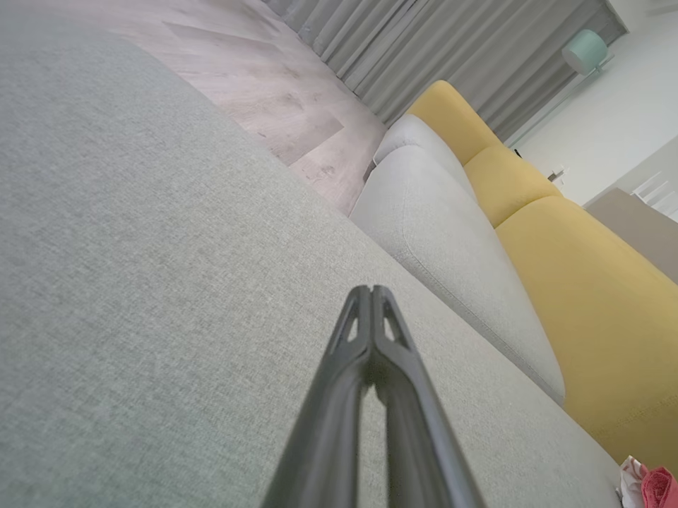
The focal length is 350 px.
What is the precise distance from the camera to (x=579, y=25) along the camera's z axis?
2797 mm

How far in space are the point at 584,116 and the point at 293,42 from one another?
90.67 inches

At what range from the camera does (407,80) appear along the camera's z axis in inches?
127.74

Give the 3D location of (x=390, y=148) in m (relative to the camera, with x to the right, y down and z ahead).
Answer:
(0.257, -0.520, 1.708)

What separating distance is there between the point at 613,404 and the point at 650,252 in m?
0.866

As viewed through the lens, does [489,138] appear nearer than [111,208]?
No

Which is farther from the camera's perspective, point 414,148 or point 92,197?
point 414,148

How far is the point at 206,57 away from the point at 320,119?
698 millimetres

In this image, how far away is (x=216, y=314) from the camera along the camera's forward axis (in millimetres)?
182

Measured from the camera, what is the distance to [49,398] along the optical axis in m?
0.120

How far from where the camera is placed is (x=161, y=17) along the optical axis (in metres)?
1.384

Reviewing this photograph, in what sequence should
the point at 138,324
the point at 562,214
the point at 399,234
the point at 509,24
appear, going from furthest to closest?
the point at 509,24, the point at 562,214, the point at 399,234, the point at 138,324

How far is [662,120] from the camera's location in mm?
1599

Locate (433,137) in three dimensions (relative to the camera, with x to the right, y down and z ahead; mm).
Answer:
(600, -744, 2183)

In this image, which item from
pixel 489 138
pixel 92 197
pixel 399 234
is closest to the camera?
pixel 92 197

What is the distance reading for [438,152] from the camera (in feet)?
6.099

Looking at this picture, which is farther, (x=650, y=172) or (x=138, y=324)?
(x=650, y=172)

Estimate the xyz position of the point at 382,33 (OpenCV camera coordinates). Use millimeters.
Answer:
(392, -1984, 3127)

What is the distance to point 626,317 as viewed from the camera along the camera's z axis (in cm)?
76.5

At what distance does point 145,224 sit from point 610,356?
0.941 m

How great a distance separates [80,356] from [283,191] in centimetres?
22.5

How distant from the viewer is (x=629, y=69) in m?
2.241

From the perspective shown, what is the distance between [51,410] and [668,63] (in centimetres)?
301.0
